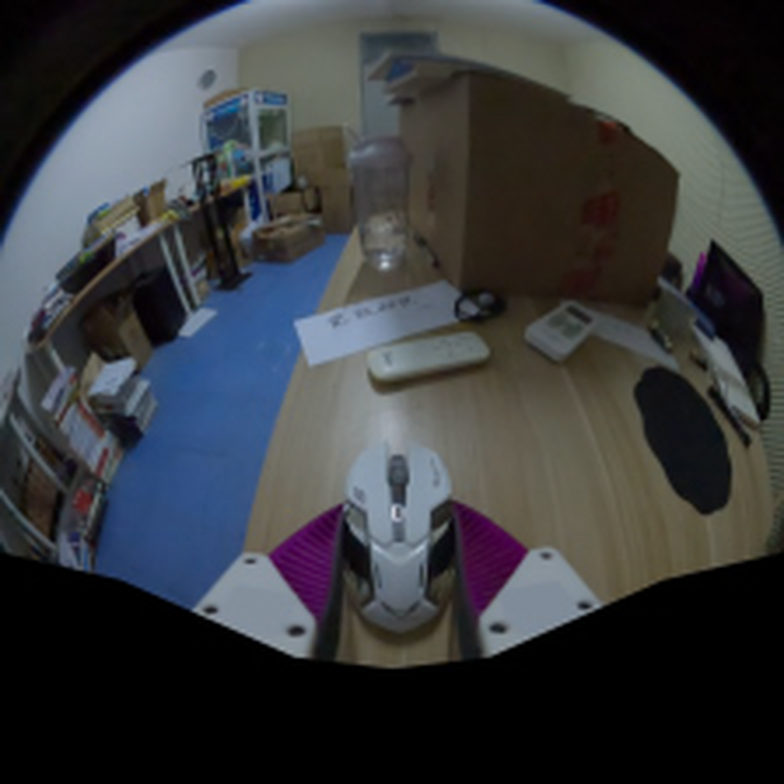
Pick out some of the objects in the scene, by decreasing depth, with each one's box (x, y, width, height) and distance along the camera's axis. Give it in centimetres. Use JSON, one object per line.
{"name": "large cardboard box", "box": [315, 168, 39, 66], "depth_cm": 232.7}
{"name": "large cardboard box", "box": [290, 126, 64, 60], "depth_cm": 211.8}
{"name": "large cardboard box", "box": [256, 217, 70, 45], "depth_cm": 207.3}
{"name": "white paper sheet", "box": [294, 280, 164, 88], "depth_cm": 35.5}
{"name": "white paper sheet", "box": [592, 312, 87, 59], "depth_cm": 34.2}
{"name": "clear plastic jar", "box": [350, 136, 60, 137], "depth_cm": 32.5}
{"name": "white calculator", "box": [525, 301, 70, 59], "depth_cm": 31.2}
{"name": "white remote control", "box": [368, 332, 122, 50], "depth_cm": 28.8}

